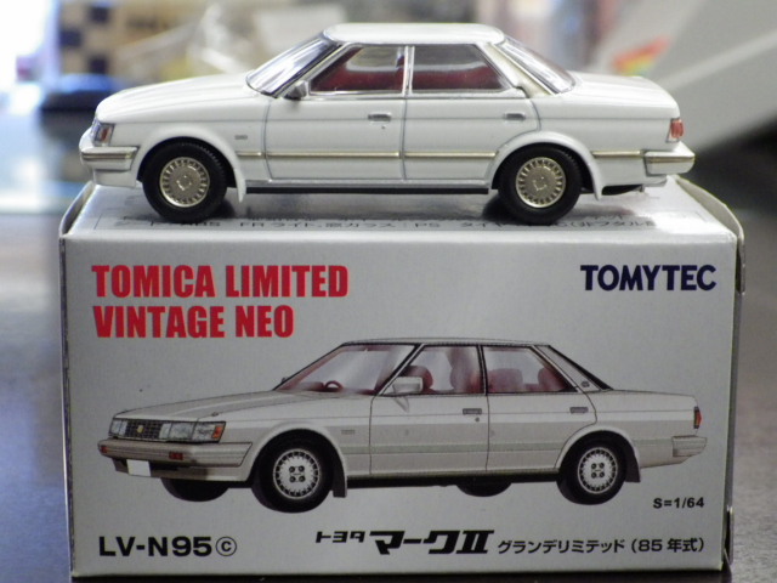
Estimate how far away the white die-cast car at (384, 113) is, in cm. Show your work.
Opposite edges: (79, 144), (693, 151)
Real size ≈ 7.5 cm
Apparent size = √((693 − 79)² + (151 − 144)²) = 614 px
Focal length ≈ 1950 px
Distance = focal length × real size / apparent size = 1950 × 7.5 / 614 = 23.8 cm
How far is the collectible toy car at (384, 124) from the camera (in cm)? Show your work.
Opposite edges: (79, 144), (693, 151)
Real size ≈ 7.5 cm
Apparent size = √((693 − 79)² + (151 − 144)²) = 614 px
Distance = focal length × real size / apparent size = 1950 × 7.5 / 614 = 23.8 cm
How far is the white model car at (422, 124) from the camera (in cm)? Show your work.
Opposite edges: (79, 144), (693, 151)
Real size ≈ 7.5 cm
Apparent size = √((693 − 79)² + (151 − 144)²) = 614 px
Distance = focal length × real size / apparent size = 1950 × 7.5 / 614 = 23.8 cm
